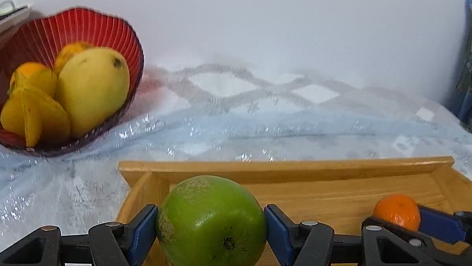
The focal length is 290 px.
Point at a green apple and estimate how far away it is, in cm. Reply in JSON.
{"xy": [210, 221], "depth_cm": 12.0}
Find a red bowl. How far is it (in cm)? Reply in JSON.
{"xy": [38, 41], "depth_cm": 34.1}
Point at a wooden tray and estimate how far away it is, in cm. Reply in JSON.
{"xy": [337, 193], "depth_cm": 24.8}
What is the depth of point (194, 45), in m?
0.512
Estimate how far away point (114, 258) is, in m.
0.077
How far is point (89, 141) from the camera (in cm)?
28.0
